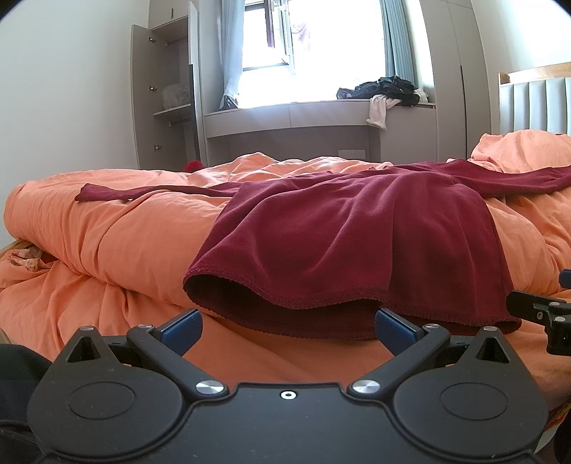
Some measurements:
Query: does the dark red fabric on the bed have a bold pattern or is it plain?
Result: it's plain
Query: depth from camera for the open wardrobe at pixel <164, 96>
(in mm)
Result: 1983 mm
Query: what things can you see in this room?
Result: a bed with orange bedding and a dark red garment or cloth on it, a window with curtains, a grey cabinet with an open door, a ledge with dark clothes on it, and a black gripper in front.
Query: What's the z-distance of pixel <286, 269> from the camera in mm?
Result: 269 mm
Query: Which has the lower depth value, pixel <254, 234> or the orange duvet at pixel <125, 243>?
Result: pixel <254, 234>
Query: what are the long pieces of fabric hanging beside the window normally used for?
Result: blocking light and giving privacy
